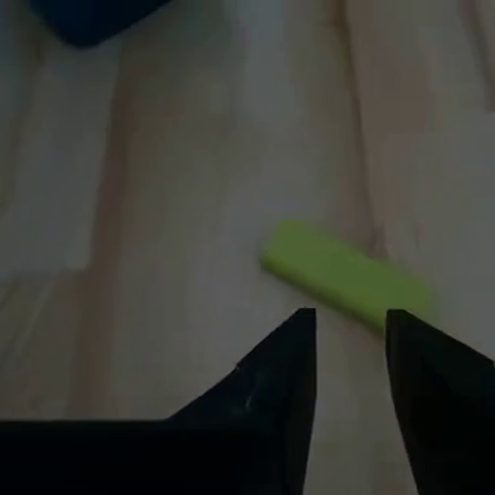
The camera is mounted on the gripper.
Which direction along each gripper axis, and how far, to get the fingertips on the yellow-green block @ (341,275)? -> Right by 0.003 meters / down by 0.022 meters / forward by 0.082 meters
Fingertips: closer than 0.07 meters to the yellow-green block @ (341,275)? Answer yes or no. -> No
